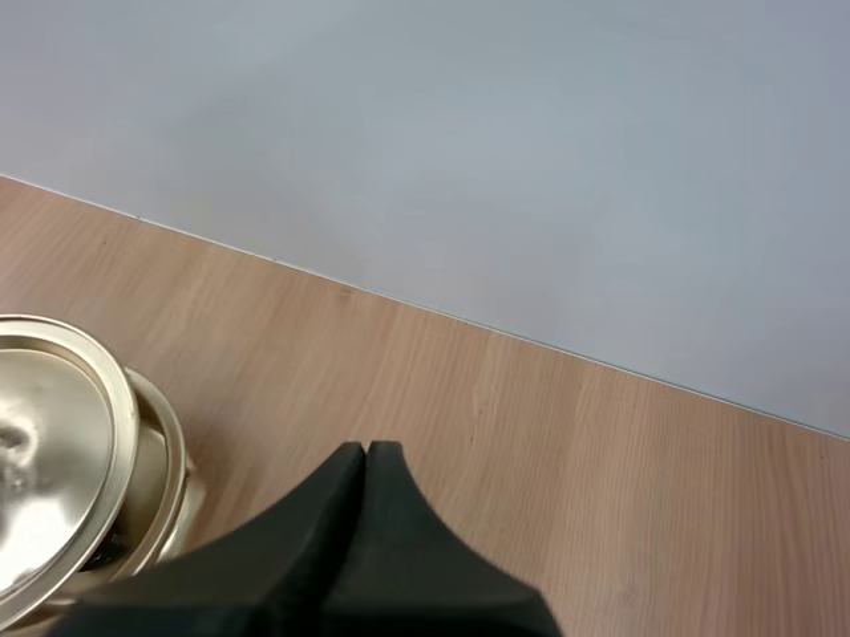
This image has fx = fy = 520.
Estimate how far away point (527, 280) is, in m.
0.370
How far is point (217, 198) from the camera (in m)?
0.409
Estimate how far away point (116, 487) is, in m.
0.266
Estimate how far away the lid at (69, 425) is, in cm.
27.1
